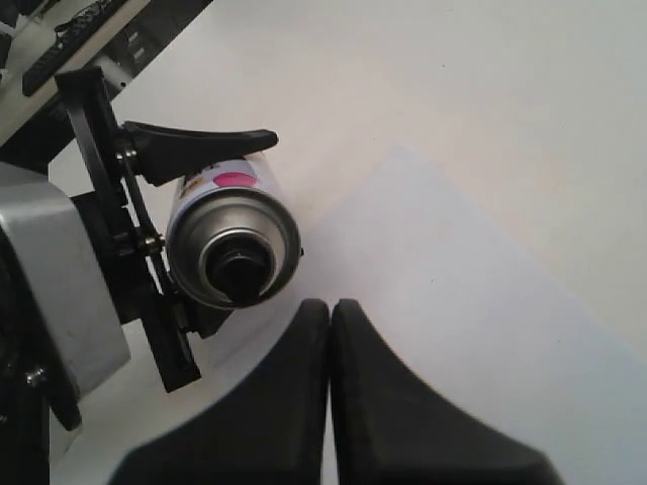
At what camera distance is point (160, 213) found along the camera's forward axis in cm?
57.2

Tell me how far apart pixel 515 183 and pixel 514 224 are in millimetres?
33

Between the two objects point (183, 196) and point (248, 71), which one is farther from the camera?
point (248, 71)

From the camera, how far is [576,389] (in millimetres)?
245

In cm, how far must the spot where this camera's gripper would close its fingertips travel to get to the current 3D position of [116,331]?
11.9

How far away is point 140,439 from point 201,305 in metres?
0.181

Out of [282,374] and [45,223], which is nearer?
[282,374]

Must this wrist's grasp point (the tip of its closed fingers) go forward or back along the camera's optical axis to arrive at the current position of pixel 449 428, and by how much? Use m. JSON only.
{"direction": "back", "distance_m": 0.056}

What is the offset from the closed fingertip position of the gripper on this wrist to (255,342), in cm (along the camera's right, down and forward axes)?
(-5.3, 5.8, 26.2)

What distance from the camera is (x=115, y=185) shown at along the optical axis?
0.259 m

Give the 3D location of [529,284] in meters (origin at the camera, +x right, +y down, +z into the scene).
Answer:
(0.118, 0.035, 0.286)

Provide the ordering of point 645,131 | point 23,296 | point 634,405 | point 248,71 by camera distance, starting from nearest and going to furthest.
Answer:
point 23,296
point 634,405
point 645,131
point 248,71

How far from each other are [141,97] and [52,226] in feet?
2.247

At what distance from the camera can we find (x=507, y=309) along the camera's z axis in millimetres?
285

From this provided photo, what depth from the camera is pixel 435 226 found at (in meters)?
0.344

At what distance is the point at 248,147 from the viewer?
0.948 feet

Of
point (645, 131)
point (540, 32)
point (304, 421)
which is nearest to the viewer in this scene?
point (304, 421)

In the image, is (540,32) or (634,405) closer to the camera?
(634,405)

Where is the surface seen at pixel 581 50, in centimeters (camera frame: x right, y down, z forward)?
(18.5, -12.3, 35.9)

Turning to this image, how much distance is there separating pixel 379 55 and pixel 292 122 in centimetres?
11.1

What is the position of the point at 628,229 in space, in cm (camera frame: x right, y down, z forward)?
(16.6, 0.4, 27.4)

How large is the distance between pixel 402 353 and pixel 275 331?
0.109m

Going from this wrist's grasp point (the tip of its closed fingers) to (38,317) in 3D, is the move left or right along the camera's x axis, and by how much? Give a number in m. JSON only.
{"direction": "left", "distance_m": 0.104}

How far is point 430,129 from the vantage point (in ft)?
1.314

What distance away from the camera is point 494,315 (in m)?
0.287

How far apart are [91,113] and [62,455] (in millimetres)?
339

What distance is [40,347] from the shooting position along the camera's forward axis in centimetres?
18.4
